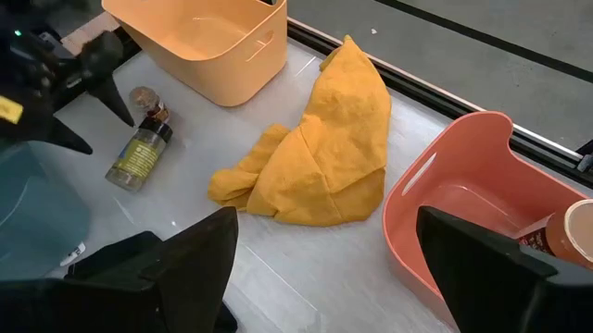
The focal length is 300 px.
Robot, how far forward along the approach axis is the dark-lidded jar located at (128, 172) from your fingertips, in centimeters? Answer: 28.1cm
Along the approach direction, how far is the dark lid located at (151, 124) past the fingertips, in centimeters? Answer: 33.7cm
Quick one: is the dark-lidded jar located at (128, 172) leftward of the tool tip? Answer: yes
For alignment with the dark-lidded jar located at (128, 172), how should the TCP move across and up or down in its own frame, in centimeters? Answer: left 24.8cm, down 9.4cm
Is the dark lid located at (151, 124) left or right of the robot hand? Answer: left
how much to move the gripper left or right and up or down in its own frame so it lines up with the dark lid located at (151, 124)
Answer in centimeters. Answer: left 23.2cm, down 4.0cm
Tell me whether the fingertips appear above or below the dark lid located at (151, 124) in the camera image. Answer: below
